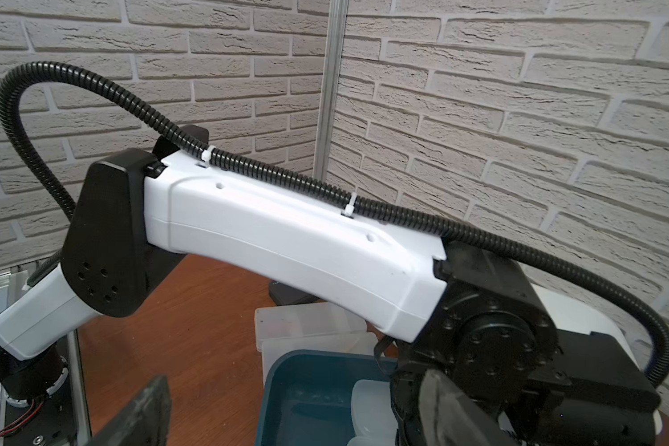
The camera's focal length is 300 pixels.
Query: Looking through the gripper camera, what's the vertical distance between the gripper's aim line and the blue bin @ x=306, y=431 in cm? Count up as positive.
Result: -32.3
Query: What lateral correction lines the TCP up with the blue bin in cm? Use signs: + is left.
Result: -0.8
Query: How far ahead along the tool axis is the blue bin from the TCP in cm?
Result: 17.6
